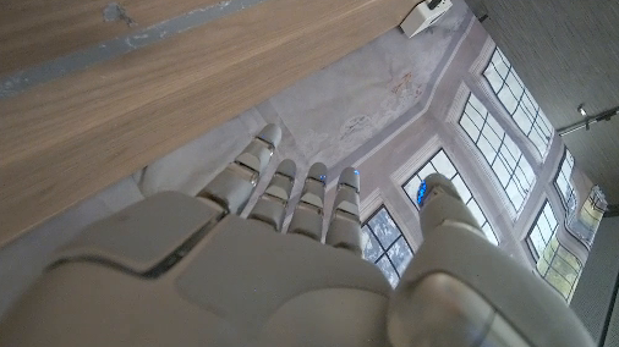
### Depth-wise, the surface at (65,100) or the surface at (508,89): which comes first?
the surface at (65,100)

### Depth-wise, the surface at (222,58) or the surface at (552,191): which comes first?
the surface at (222,58)

### Depth-wise, the surface at (146,155) or the surface at (370,165): which comes first?
the surface at (146,155)

### What depth would a depth sensor at the camera report for the surface at (510,209)?
69.1 centimetres

### Compute the norm of the vector from the surface at (508,89) to the surface at (222,58).
88.9 centimetres

